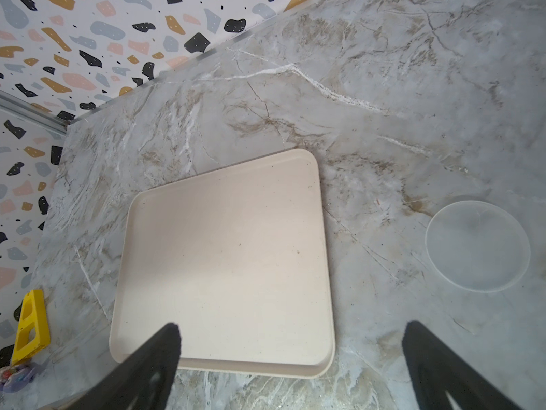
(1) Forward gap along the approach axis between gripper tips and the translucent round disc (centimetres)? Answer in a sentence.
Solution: The approach depth from the fingertips to the translucent round disc is about 12.6 cm.
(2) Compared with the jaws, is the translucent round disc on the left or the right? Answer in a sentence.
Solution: The translucent round disc is positioned to the gripper's right.
